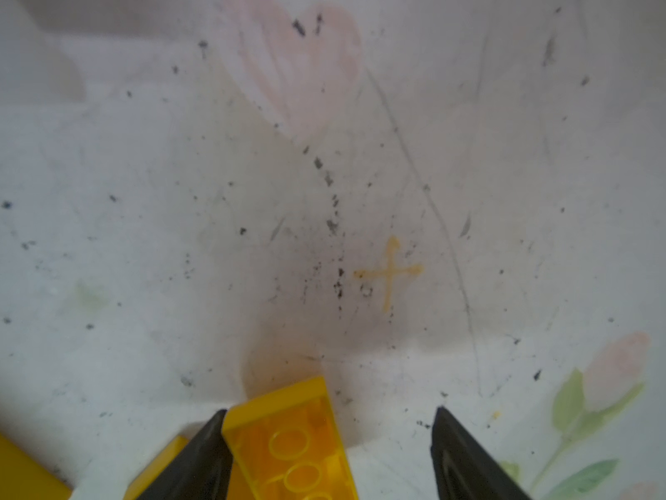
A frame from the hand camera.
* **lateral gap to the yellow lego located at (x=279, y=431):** Left: 16 mm.
